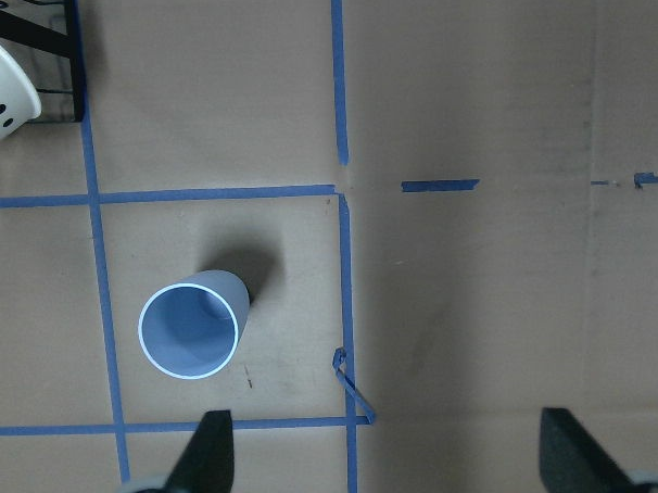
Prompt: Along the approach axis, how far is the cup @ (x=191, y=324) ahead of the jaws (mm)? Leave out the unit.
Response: 304

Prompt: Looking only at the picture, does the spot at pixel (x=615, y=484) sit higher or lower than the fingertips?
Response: lower

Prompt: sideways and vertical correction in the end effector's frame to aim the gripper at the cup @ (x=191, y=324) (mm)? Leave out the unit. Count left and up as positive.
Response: [+161, -59]

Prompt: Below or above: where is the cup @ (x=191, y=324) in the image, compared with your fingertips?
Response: above

